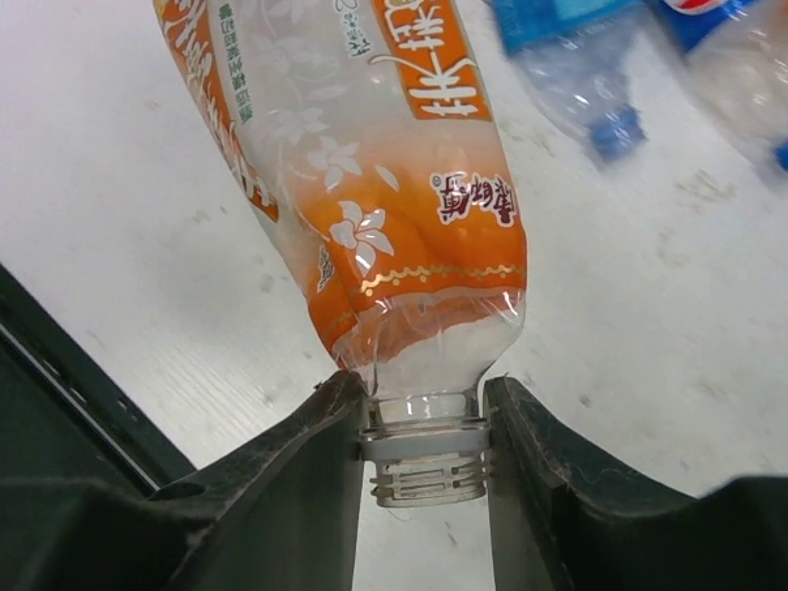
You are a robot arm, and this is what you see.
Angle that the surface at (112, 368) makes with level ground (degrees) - 0°
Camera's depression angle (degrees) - 81°
